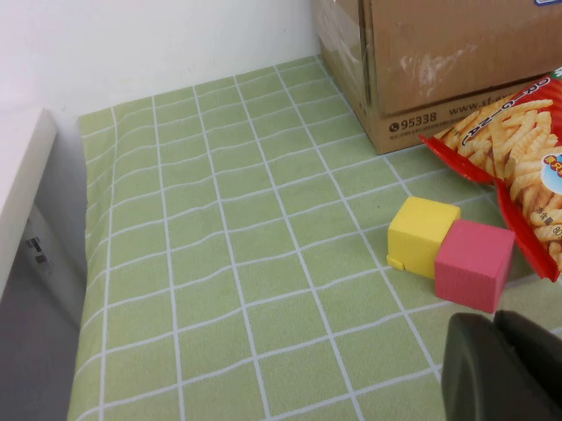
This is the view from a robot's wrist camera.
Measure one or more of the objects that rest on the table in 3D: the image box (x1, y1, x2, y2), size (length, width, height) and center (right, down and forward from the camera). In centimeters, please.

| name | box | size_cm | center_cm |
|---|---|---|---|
| yellow cube | [387, 196, 461, 279] | [3.7, 3.5, 3.5] | [9.3, 1.9, 34.9] |

